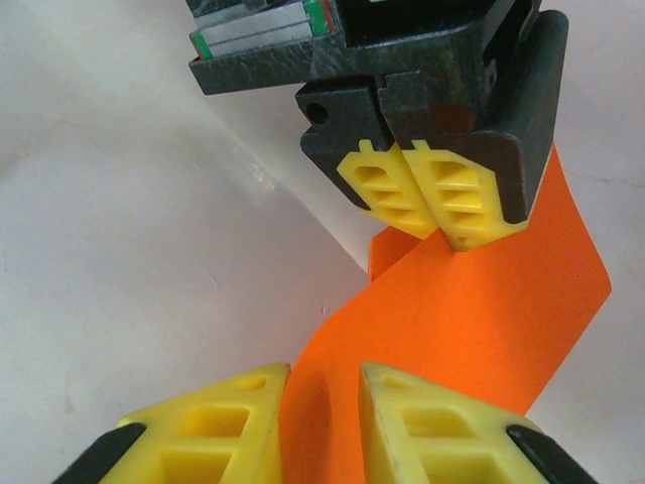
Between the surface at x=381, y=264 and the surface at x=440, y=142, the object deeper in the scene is the surface at x=381, y=264.
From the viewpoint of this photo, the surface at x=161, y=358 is 0.13 m away.
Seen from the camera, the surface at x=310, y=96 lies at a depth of 0.09 m.
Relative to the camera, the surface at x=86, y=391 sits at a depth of 0.12 m.
